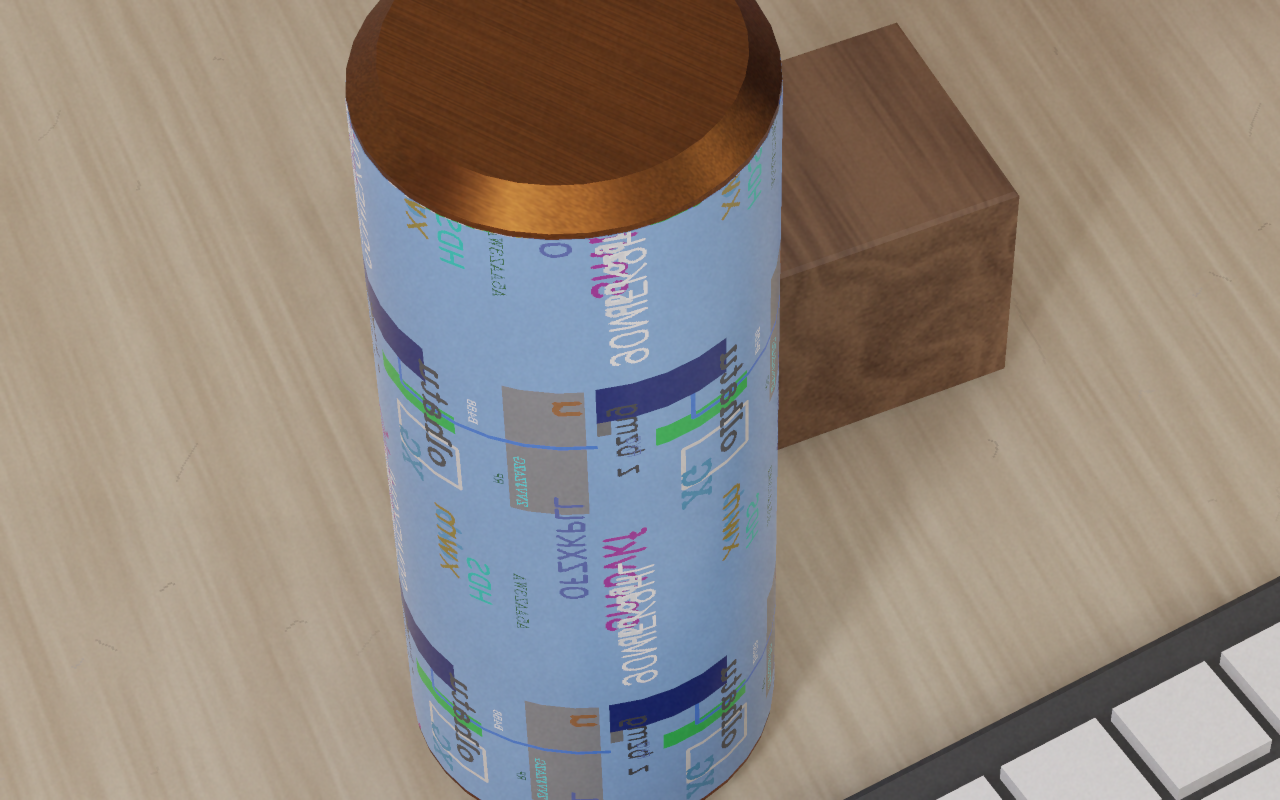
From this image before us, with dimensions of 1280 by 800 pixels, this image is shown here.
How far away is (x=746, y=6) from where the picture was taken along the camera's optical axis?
0.454 meters

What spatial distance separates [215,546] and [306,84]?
3.93 inches

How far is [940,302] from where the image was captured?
1.867ft

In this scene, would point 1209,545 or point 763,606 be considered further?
point 1209,545

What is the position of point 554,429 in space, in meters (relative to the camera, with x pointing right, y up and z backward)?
(-0.011, -0.004, -0.461)

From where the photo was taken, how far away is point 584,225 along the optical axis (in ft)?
1.422

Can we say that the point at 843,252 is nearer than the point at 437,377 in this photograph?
No

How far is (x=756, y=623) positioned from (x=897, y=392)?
0.077 m

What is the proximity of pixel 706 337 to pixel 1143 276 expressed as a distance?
0.534 ft

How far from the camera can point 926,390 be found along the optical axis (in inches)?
22.99

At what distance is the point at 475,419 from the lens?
464 millimetres

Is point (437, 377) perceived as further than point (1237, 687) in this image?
No

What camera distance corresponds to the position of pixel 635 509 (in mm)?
475

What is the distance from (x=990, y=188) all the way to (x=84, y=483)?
0.484ft

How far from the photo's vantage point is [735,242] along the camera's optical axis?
1.473ft

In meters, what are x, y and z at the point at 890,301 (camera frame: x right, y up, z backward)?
(0.038, 0.015, -0.564)

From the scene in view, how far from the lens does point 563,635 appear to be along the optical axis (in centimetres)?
49.4
